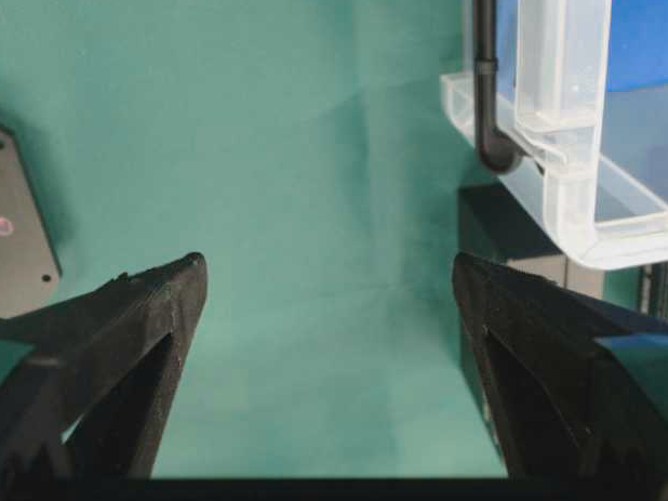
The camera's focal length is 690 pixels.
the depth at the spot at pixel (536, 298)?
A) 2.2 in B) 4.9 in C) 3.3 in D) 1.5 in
B)
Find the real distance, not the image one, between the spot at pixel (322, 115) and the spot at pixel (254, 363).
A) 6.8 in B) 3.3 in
A)
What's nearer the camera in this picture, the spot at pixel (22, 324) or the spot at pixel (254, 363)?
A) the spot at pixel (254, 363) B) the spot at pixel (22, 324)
B)
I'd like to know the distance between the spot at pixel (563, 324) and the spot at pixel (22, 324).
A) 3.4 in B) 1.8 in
A)
